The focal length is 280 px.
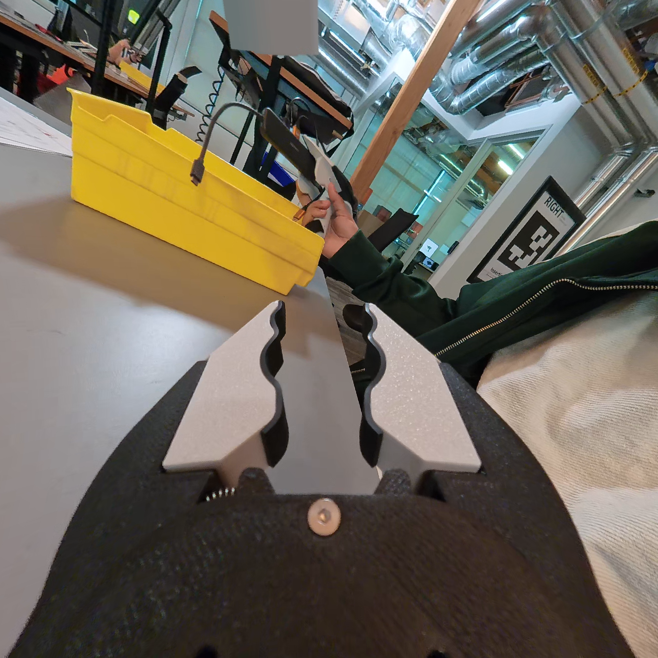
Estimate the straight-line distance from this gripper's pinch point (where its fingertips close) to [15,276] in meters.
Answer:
0.22

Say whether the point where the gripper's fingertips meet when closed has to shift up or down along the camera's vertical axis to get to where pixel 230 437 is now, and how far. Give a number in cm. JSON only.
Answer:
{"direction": "down", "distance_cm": 4.1}

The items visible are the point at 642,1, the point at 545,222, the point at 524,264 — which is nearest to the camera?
the point at 545,222

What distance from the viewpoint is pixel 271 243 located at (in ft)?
1.16

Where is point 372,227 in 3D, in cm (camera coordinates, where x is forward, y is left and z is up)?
(433.6, -67.6, 159.6)

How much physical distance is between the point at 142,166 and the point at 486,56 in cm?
330.0

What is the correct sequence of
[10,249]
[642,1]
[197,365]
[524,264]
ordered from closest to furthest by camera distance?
[197,365]
[10,249]
[524,264]
[642,1]

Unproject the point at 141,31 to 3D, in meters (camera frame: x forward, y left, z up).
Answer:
(1.039, 0.705, 1.119)

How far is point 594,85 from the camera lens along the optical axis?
2030mm

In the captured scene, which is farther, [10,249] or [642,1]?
[642,1]

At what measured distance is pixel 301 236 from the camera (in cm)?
35.1

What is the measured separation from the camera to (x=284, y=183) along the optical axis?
8.600ft

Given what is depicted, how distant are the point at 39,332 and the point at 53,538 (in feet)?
0.39

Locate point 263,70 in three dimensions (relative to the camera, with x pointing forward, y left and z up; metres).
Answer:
(1.343, 0.321, 1.258)

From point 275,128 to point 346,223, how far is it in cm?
17.4

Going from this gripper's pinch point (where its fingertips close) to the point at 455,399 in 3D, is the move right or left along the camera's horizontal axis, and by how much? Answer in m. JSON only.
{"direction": "right", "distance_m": 0.036}

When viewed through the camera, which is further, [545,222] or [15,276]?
[545,222]

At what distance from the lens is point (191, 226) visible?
0.34m

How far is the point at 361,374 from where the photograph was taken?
1.247ft

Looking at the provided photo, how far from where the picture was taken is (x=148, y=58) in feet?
14.10

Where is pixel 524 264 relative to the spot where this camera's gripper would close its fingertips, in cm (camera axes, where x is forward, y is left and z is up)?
(70.2, -60.4, 18.5)

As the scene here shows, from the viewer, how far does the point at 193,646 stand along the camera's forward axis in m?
0.04

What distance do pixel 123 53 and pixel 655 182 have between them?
15.710 feet

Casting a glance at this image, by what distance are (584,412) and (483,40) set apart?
346.3 centimetres

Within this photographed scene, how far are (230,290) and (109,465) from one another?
0.30 metres

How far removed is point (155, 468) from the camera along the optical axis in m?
0.06
